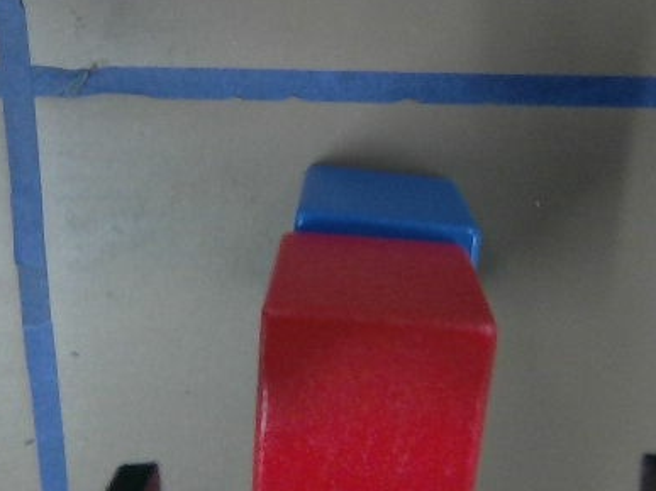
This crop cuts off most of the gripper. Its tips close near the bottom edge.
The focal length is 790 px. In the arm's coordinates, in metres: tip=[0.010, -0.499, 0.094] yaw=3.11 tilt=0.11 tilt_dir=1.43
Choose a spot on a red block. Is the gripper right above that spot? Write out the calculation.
Red block: pixel (377, 353)
Spot straight below the gripper: (392, 445)
Offset right in the image: about -0.003 m
Offset up in the image: about 0.022 m
Image right, in the arm's axes = (cos(yaw), sin(yaw)) = (cos(3.11), sin(3.11)) = (-1.000, 0.032)
Image up, in the arm's axes = (-sin(yaw), cos(yaw)) = (-0.032, -1.000)
Move = offset right * image right + offset up * image up = -0.003 * (-1.000, 0.032) + 0.022 * (-0.032, -1.000) = (0.002, -0.022) m
New position = tip + move = (0.010, -0.499) + (0.002, -0.022) = (0.012, -0.521) m
Distance to move = sqrt(0.002^2 + (-0.022)^2) = 0.022 m
Lined up (within 0.02 m)? 0.022 >= 0.02, so no
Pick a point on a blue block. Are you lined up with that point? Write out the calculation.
Blue block: pixel (343, 200)
Spot straight below the gripper: (392, 445)
Offset right in the image: about -0.009 m
Offset up in the image: about 0.041 m
Image right, in the arm's axes = (cos(yaw), sin(yaw)) = (cos(3.11), sin(3.11)) = (-1.000, 0.032)
Image up, in the arm's axes = (-sin(yaw), cos(yaw)) = (-0.032, -1.000)
Move = offset right * image right + offset up * image up = -0.009 * (-1.000, 0.032) + 0.041 * (-0.032, -1.000) = (0.008, -0.041) m
New position = tip + move = (0.010, -0.499) + (0.008, -0.041) = (0.018, -0.540) m
Distance to move = sqrt(0.008^2 + (-0.041)^2) = 0.042 m
Lined up (within 0.02 m)? 0.042 >= 0.02, so no
